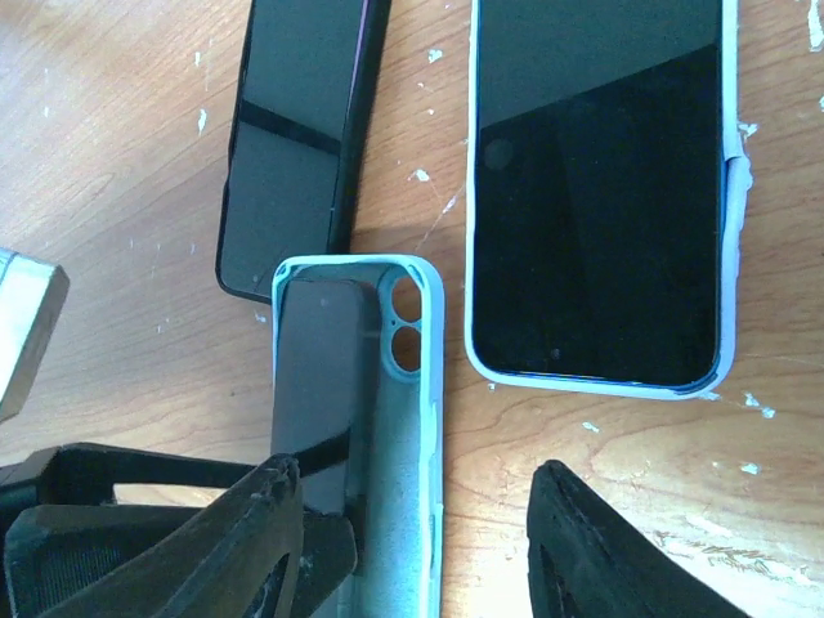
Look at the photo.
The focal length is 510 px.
<question>Give the position of the phone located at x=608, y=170 in the camera frame (x right, y down, z forward), in centimetres.</question>
<answer>5.6, -3.9, 14.3</answer>
